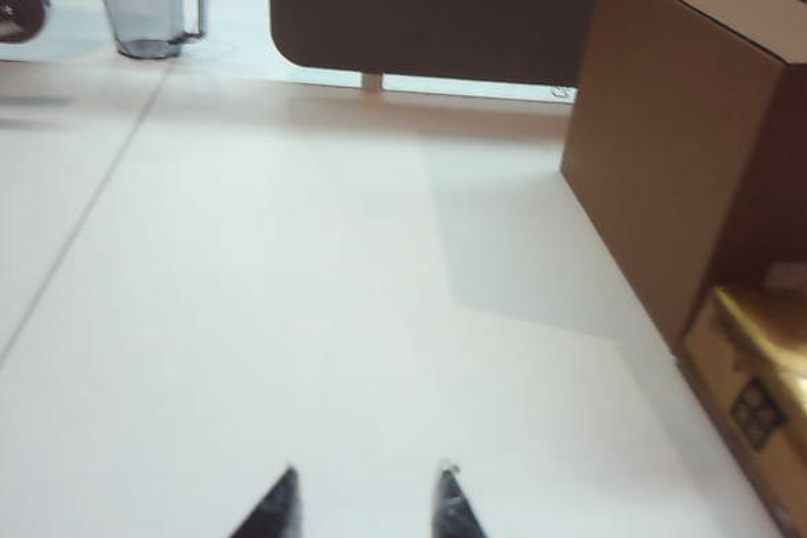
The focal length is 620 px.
Query: Is the cardboard box near (711, 162) less than 20 cm away from the gripper tips or not?
Result: No
